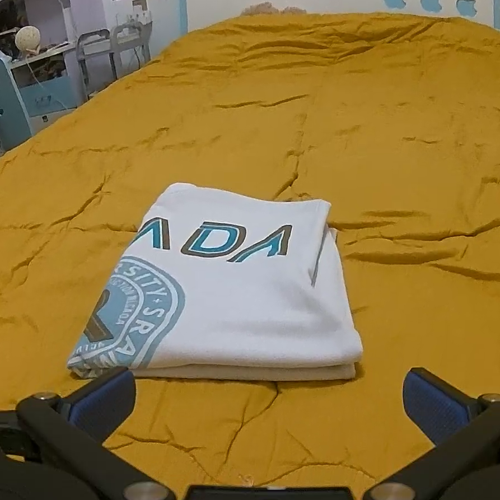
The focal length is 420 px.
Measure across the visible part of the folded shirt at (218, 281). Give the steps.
Actual size ≈ 24.4 cm
Edge pixels: (108, 280), (344, 284)
Apparent size = √((344 - 108)² + (284 - 280)²) = 236 px
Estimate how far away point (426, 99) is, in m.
1.002
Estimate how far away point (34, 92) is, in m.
1.720
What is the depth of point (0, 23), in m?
1.831
